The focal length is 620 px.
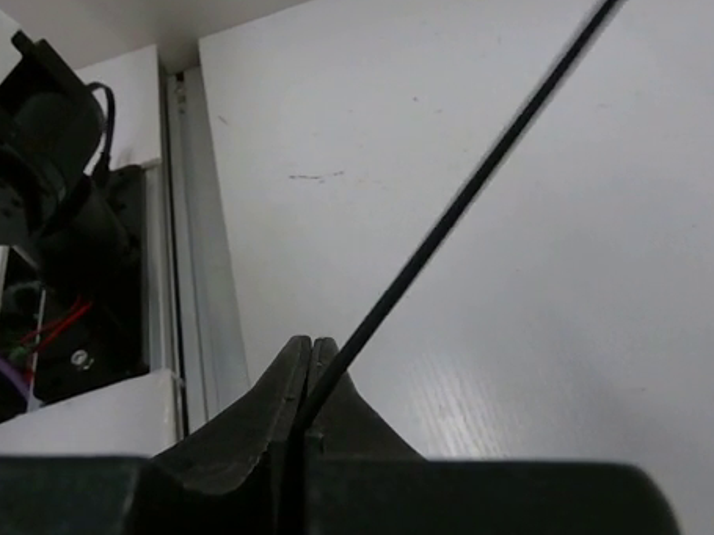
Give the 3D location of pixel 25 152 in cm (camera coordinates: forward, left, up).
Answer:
(30.1, 16.6, 5.7)

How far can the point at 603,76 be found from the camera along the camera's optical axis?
44.3 cm

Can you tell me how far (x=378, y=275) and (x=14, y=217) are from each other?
0.204m

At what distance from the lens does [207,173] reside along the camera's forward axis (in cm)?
47.6

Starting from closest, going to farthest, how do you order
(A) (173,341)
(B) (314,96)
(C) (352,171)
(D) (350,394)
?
(D) (350,394)
(A) (173,341)
(C) (352,171)
(B) (314,96)

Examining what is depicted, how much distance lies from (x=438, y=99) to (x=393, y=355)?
0.224m

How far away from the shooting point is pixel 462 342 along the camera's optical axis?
327mm

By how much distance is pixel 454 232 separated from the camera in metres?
0.378

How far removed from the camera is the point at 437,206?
0.395 m

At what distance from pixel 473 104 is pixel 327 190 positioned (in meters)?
0.127

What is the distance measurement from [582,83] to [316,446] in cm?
42.7

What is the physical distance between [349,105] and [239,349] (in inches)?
8.85

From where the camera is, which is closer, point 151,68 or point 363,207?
point 363,207

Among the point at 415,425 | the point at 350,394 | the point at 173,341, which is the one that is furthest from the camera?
the point at 173,341

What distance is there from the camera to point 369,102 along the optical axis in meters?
0.482

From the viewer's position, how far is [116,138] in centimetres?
51.3

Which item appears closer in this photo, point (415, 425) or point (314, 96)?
point (415, 425)

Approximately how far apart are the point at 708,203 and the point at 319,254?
0.227 meters

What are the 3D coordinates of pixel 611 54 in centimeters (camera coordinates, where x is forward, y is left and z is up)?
(45.7, -18.6, 15.7)

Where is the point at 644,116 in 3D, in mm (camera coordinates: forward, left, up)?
(408, -188, 99)

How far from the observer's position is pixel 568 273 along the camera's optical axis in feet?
1.121

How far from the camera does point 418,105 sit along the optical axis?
0.466 meters
